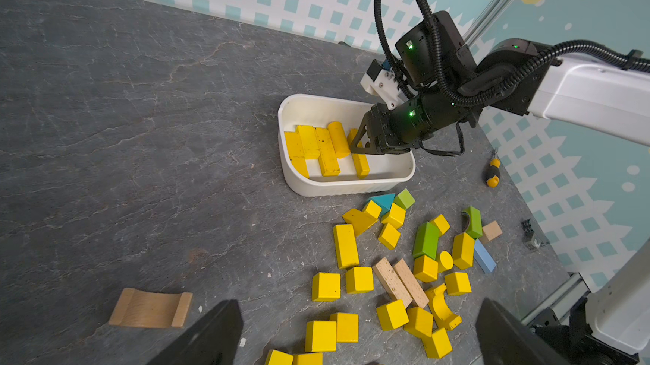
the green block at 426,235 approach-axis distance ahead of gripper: 29.2 cm
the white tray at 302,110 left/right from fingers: 9.1 cm to the left
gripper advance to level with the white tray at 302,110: 36.4 cm
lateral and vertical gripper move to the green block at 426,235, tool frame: 12.7 cm to the right; 20.6 cm down
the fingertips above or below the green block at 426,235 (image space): below
